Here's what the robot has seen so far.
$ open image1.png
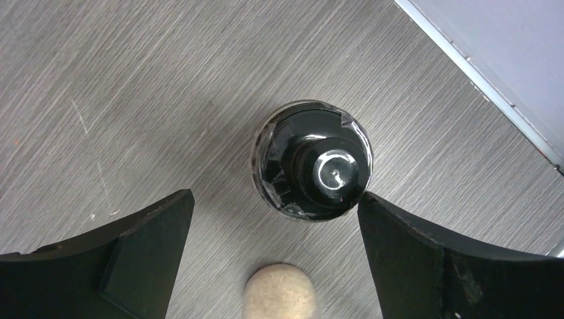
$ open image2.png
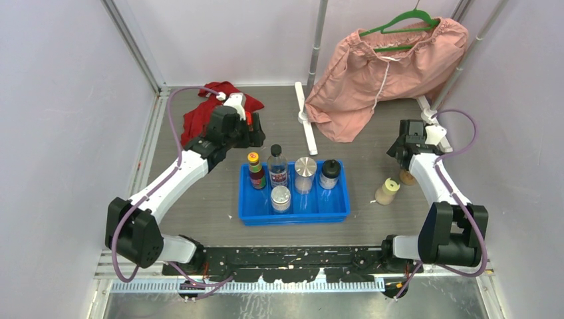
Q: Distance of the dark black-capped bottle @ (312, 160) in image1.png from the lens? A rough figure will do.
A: Around 119 mm.
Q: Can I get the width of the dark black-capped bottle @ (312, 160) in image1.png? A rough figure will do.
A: Around 54 mm.
